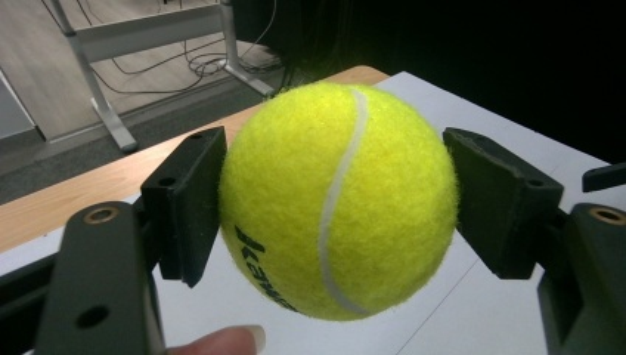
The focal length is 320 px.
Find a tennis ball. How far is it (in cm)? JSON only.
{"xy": [340, 195], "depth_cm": 7.3}
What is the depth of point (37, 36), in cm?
235.5
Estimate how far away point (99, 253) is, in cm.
6.0
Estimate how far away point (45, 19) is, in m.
2.608
